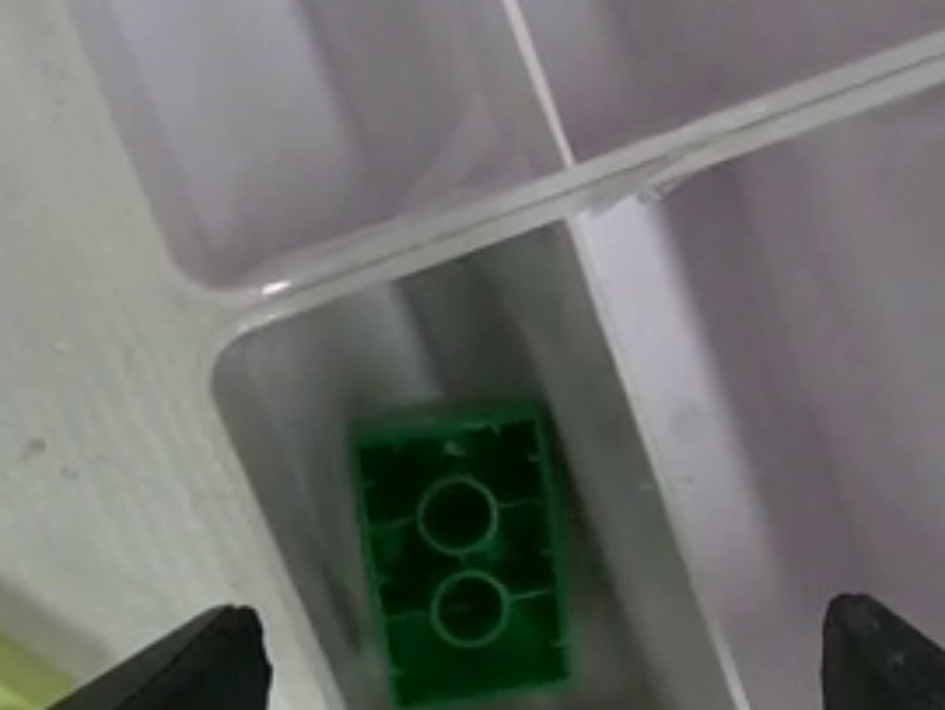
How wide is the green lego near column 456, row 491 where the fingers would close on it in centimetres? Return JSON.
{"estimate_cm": 3.2}
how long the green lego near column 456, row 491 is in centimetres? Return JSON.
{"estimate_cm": 4.8}
